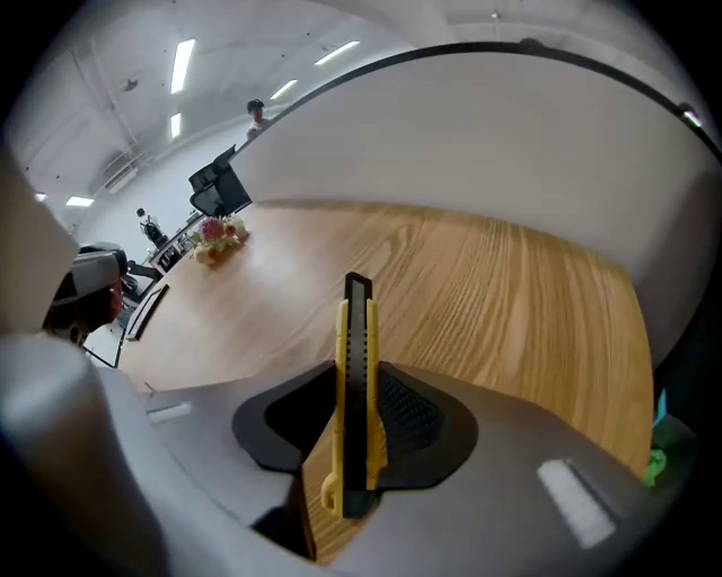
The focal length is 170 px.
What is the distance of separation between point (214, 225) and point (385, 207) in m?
0.445

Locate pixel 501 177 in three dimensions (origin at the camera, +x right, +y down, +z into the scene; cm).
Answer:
(19.8, -14.9, 17.5)

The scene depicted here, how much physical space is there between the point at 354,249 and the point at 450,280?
14.2 cm

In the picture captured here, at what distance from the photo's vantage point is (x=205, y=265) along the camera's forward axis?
39.9cm

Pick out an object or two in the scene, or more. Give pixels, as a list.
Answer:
- knife (355, 383)

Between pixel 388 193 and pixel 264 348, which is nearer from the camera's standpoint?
pixel 264 348

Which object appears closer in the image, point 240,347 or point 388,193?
point 240,347

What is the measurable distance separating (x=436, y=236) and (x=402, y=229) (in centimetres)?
5.5

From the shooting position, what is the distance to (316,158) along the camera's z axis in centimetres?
34.4

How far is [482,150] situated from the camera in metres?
0.167

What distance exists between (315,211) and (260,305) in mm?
270

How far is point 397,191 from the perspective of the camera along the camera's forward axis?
0.981 ft

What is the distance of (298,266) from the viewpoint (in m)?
0.265

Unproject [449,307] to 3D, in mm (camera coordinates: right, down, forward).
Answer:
(90, 24, 159)

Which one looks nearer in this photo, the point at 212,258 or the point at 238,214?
the point at 212,258

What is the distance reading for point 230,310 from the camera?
0.242m

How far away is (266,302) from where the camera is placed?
9.11 inches

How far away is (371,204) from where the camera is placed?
342mm
